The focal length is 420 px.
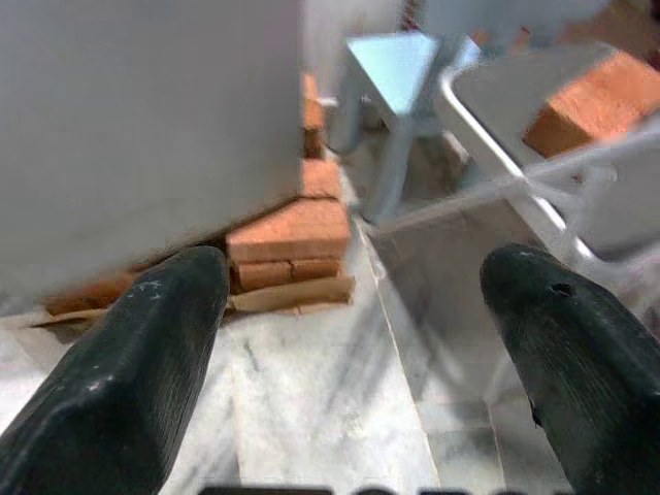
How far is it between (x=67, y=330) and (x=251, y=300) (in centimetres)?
37.0

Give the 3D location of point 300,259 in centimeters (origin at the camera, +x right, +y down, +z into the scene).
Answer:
(-6.2, 2.4, 79.2)

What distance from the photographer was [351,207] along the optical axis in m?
1.031

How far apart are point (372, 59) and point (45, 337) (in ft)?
2.878

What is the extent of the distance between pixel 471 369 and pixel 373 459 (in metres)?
0.260

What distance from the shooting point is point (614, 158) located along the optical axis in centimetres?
41.6

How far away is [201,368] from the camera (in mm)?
86

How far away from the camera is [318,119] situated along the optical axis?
911 mm

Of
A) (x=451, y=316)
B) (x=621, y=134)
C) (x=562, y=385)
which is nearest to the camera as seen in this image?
(x=562, y=385)

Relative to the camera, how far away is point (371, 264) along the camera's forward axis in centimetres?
94.6

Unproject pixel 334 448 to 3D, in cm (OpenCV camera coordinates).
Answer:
(0.2, 35.8, 73.9)

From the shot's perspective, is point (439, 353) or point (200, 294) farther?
point (439, 353)

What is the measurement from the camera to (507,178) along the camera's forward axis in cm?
55.1

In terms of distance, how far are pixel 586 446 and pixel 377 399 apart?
2.522 ft

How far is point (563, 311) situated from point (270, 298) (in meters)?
0.789

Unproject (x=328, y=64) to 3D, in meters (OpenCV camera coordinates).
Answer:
(-0.012, -0.452, 1.033)

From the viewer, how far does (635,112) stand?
542 millimetres

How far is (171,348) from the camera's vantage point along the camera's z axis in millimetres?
66

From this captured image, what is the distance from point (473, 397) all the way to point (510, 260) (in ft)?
2.623

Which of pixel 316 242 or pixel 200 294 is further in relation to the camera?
pixel 316 242

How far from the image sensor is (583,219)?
0.463 metres

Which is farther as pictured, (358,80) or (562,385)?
(358,80)

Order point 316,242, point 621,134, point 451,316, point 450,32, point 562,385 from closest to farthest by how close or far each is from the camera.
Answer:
point 562,385 → point 621,134 → point 450,32 → point 316,242 → point 451,316
